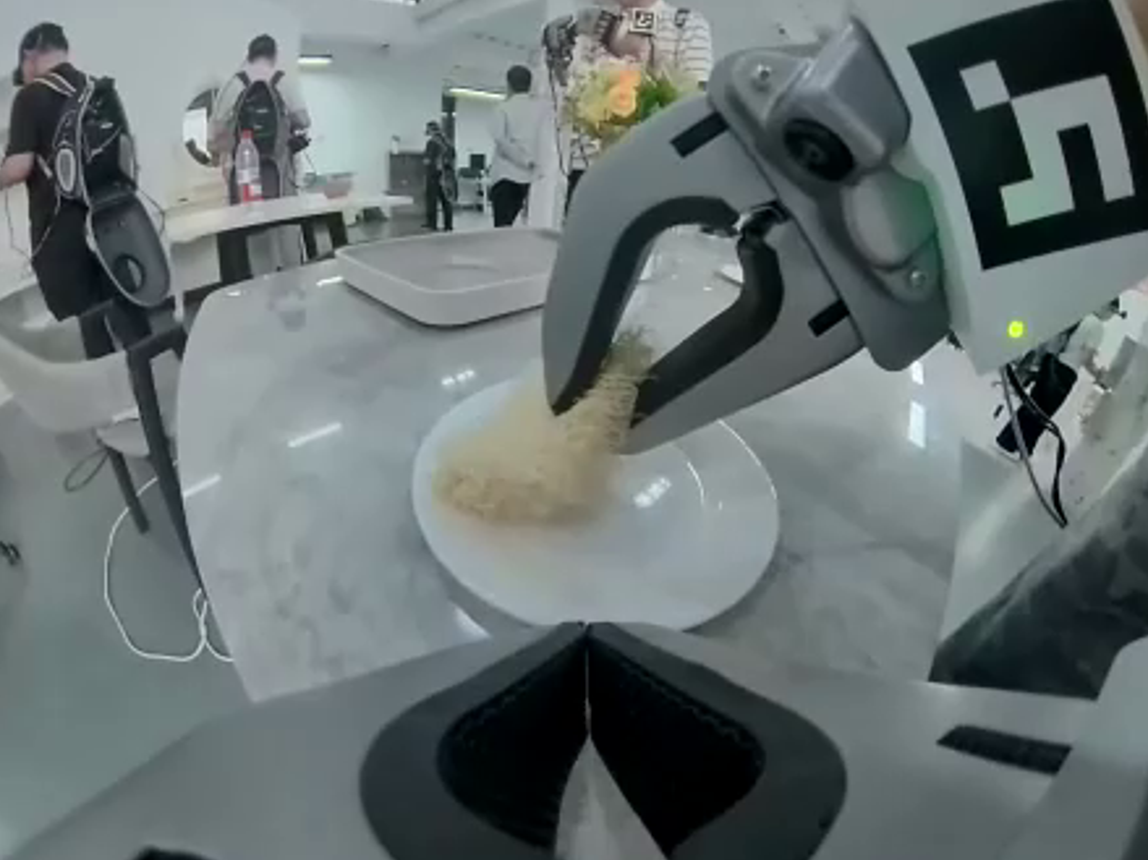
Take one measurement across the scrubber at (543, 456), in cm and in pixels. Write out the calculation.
Actual span ≈ 7.7 cm
Endpoints: (445, 506), (632, 413)
Span in pixels = √((632 − 445)² + (506 − 413)²) = 209 px
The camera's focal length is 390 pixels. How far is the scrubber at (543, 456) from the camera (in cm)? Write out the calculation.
Distance from the camera = focal length × actual span / span in pixels = 390 × 7.7 / 209 = 14.4 cm
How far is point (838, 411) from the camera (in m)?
0.262
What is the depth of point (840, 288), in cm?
9.9
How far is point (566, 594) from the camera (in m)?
0.129
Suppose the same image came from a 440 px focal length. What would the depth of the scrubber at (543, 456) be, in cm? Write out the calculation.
Distance from the camera = focal length × actual span / span in pixels = 440 × 7.7 / 209 = 16.2 cm
